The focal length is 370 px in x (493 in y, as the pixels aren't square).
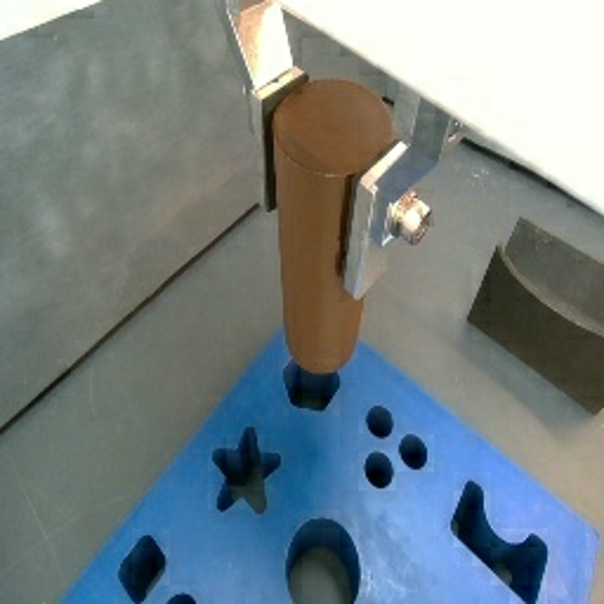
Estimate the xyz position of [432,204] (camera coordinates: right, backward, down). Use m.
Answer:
(0.172, -0.459, -0.094)

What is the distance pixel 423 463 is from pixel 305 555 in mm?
96

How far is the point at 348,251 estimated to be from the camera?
13.2cm

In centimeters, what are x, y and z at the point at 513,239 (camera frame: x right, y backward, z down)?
(23.3, -39.2, -5.2)

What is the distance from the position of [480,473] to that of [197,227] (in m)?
0.32

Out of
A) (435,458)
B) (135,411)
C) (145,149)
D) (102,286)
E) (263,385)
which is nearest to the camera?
(435,458)

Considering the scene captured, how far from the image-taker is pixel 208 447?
0.823 ft

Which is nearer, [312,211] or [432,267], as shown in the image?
[312,211]

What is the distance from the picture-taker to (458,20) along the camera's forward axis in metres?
0.07

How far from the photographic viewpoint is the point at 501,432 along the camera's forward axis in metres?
0.31

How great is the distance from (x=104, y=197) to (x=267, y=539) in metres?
0.28

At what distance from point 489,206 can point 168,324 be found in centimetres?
39.2

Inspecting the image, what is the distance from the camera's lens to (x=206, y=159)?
41.4 cm

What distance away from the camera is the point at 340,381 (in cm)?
27.6

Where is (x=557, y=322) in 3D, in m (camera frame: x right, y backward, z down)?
(0.217, -0.302, 0.011)

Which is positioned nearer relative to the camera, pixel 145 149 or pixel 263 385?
pixel 263 385

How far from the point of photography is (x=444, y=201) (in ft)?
1.51

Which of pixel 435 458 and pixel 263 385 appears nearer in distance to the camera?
pixel 435 458

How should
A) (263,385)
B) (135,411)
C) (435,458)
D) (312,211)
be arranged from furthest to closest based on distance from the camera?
(135,411) > (263,385) > (435,458) > (312,211)

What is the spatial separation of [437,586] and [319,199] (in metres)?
0.18

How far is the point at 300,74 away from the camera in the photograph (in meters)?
0.14

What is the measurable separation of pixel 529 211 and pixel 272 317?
0.34 meters

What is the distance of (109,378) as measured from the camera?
0.34m
